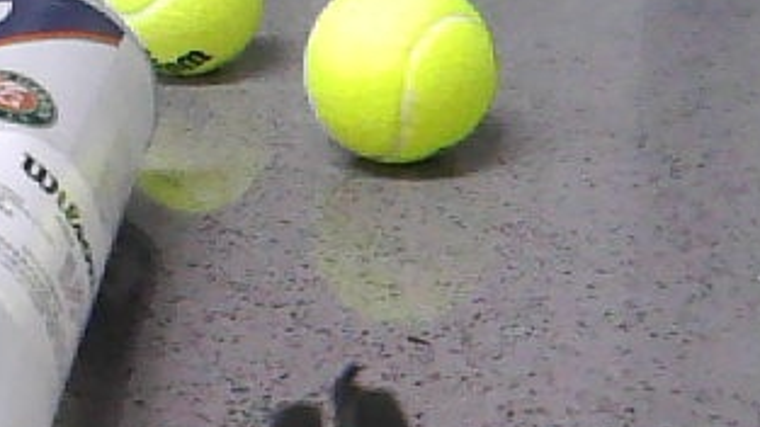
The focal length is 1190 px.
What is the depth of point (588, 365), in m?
0.302
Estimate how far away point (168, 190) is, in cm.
41.0
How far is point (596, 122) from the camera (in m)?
0.459
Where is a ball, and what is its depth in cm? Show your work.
Location: (401, 76)
Endpoints: (304, 67), (496, 67)
Apparent size = 496 − 304 = 192 px
Real size ≈ 6.5 cm
Distance = focal length × real size / apparent size = 1190 × 6.5 / 192 = 40.3 cm
